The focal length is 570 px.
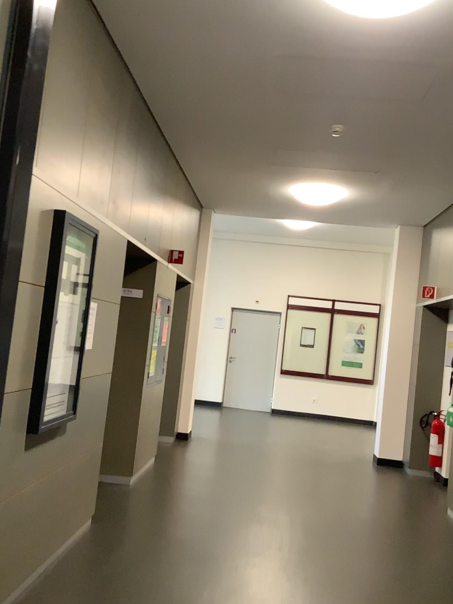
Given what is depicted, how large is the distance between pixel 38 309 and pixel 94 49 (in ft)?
4.97

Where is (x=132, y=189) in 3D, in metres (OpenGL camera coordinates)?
(-0.70, 0.84, -4.25)

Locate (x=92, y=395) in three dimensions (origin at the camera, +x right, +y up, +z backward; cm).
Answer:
(-88, -61, -372)

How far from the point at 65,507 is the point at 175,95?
2.83 m

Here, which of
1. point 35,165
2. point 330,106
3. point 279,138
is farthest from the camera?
point 279,138

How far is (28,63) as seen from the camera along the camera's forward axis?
1.25m

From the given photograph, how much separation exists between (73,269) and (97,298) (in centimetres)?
52

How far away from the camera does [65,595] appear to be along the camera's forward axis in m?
2.96

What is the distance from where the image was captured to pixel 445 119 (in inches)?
156

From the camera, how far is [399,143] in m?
4.45

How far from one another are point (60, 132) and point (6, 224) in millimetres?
1739

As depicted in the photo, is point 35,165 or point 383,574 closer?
point 35,165

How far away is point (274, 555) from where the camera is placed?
3.80 meters

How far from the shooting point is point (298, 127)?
14.3ft

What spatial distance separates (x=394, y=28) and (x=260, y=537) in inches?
133

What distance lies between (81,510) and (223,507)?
141 centimetres

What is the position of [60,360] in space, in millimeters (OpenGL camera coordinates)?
(-896, -315, -3076)

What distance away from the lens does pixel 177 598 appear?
10.0 feet

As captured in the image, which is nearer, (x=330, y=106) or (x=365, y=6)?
(x=365, y=6)

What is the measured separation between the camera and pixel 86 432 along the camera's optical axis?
368 cm

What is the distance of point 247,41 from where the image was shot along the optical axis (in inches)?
127

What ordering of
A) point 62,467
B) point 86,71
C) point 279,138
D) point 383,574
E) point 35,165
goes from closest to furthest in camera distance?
point 35,165 → point 86,71 → point 62,467 → point 383,574 → point 279,138

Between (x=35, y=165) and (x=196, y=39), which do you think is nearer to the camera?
(x=35, y=165)
